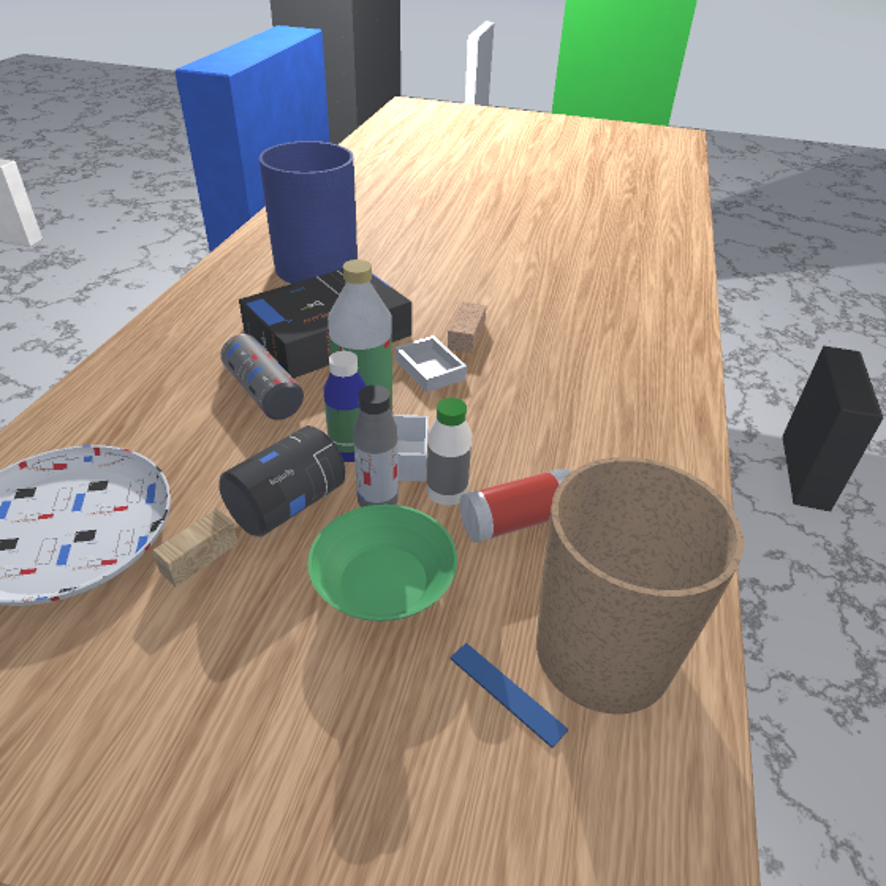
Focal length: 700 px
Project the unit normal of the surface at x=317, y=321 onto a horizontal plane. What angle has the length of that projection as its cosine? approximately 90°
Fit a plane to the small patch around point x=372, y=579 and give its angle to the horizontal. approximately 0°
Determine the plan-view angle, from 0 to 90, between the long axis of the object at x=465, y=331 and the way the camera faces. approximately 13°
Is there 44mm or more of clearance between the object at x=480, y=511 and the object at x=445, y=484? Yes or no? no
